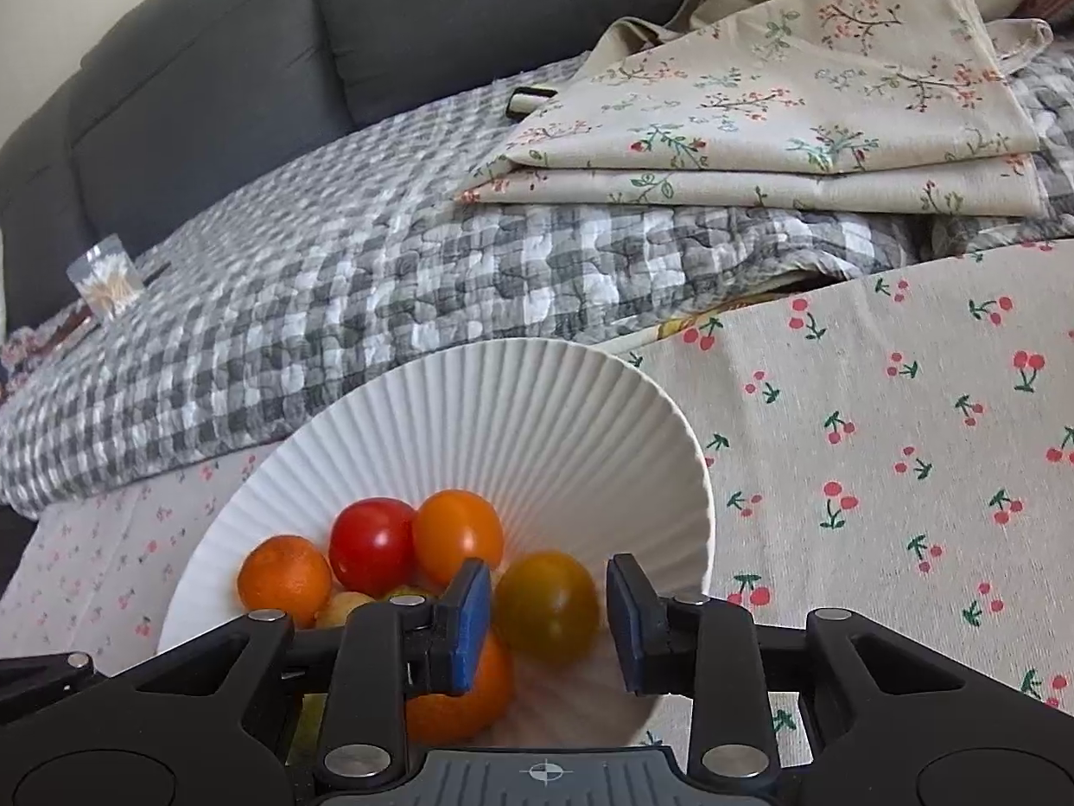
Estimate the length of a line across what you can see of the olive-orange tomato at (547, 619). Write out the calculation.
Physical span: about 3.2 cm
Edge pixels: (547, 552), (547, 665)
Span in the image = 665 - 552 = 113 px
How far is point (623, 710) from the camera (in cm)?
13.8
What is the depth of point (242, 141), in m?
0.78
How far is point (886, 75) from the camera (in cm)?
28.5
